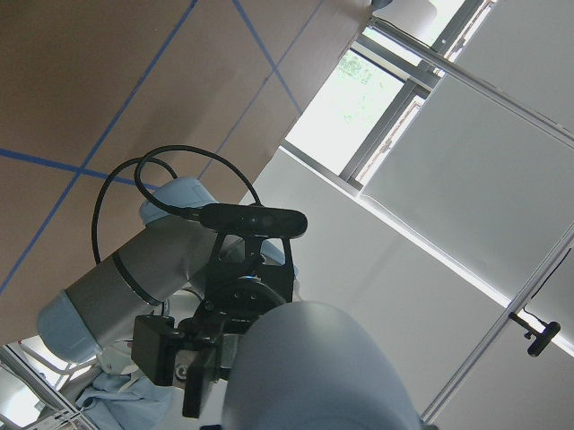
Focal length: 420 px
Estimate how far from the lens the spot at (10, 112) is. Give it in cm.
52.5 cm.
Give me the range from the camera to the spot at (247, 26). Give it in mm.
845 mm.
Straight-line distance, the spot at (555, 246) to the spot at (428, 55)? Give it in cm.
72.6 cm.
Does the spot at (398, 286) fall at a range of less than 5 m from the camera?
Yes.
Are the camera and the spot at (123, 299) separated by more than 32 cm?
Yes.
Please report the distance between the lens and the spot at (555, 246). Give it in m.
1.263 m.
